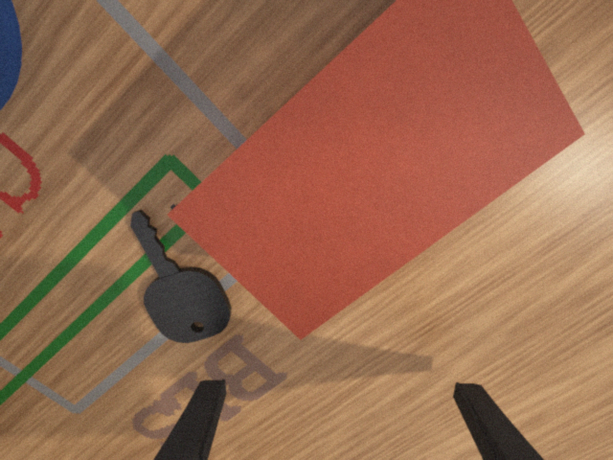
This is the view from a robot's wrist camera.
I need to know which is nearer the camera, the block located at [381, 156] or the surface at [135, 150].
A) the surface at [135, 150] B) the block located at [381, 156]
B
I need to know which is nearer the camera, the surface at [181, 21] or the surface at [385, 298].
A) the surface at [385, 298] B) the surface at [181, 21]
B
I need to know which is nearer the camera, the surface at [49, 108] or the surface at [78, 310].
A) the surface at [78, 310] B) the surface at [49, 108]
B
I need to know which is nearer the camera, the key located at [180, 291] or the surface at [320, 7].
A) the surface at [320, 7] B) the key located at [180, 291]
A
